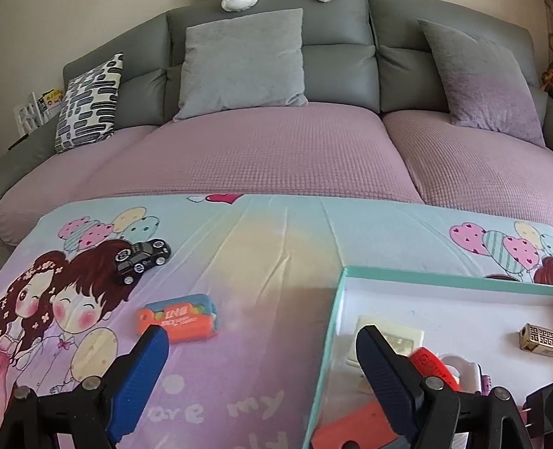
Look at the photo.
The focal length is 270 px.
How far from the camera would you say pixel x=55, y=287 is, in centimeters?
26 centimeters
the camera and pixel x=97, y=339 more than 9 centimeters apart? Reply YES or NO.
YES
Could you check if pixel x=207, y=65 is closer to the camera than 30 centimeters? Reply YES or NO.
NO
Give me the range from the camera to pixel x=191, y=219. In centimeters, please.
34 centimeters
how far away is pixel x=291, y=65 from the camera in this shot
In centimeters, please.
69 centimeters
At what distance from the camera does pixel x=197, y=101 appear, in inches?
28 inches
